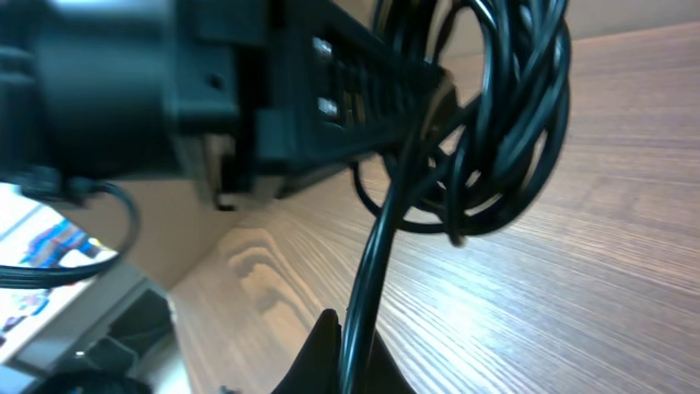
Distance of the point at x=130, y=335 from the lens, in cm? 202 centimeters.
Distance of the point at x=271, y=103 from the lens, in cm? 10 centimeters.
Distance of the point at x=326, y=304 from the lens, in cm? 47 centimeters.
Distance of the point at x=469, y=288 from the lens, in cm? 37 centimeters.
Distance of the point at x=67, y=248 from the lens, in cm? 161 centimeters.
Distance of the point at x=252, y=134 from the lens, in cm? 10 centimeters.
